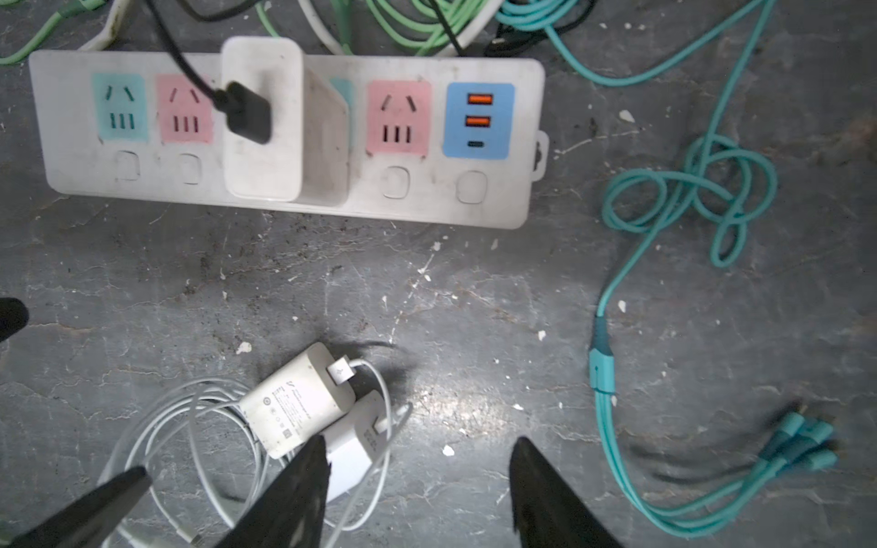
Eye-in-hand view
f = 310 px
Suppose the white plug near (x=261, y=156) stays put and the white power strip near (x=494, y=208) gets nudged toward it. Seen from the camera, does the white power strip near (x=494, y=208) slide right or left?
left
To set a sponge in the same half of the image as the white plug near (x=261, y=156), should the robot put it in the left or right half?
left
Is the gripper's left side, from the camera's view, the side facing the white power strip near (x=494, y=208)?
no
